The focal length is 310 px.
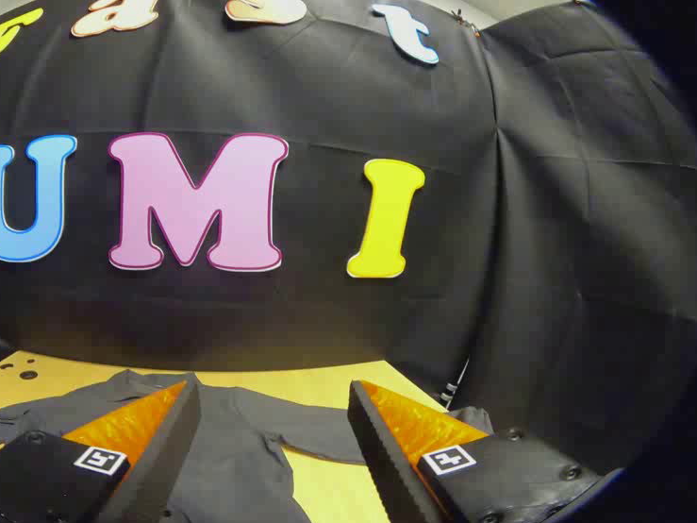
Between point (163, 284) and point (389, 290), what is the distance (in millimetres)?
520

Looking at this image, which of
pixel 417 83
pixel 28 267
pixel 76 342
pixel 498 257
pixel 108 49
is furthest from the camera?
pixel 498 257

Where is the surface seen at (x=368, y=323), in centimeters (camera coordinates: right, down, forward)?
(5.5, 17.6, 75.5)

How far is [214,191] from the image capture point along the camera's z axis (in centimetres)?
50.6

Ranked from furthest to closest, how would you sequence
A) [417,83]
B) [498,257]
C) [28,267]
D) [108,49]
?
[498,257] > [417,83] > [28,267] > [108,49]

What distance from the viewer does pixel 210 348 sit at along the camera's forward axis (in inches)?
24.34

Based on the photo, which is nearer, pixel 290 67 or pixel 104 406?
pixel 104 406

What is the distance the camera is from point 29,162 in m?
0.314

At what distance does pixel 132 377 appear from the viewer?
50.2 cm

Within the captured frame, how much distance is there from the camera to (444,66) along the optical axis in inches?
26.53

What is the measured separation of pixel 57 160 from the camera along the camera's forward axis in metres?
0.347

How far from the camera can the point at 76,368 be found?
18.46 inches

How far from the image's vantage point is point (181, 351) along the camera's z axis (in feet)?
1.949

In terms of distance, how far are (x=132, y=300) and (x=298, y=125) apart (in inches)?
21.32

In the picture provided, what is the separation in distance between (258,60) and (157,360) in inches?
31.81

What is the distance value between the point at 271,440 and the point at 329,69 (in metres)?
0.841

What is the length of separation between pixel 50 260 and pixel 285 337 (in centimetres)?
57.6

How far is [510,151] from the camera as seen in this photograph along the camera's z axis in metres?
0.770

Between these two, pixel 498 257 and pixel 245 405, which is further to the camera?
pixel 498 257

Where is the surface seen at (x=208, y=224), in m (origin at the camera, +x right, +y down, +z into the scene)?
(-0.260, -0.081, 0.521)

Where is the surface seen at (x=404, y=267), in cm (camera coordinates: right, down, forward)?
(13.8, 1.7, 73.7)

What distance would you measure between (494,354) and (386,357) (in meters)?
0.327

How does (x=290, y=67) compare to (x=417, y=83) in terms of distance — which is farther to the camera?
(x=417, y=83)
